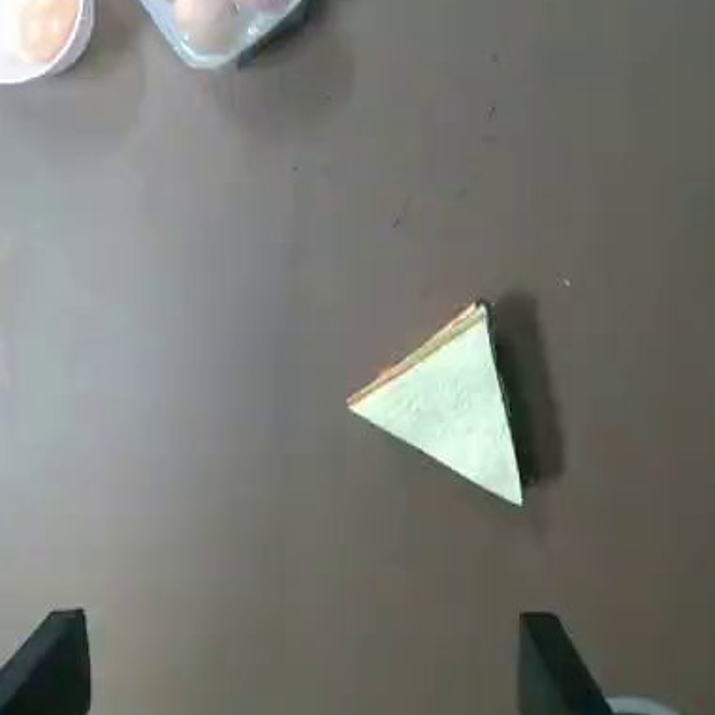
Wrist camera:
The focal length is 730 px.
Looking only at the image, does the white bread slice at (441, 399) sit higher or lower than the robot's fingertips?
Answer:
higher
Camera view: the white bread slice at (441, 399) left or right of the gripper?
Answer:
right
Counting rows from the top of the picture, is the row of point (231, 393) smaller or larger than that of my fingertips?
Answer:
smaller
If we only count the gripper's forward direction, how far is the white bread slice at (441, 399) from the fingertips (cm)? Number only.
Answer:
36.4
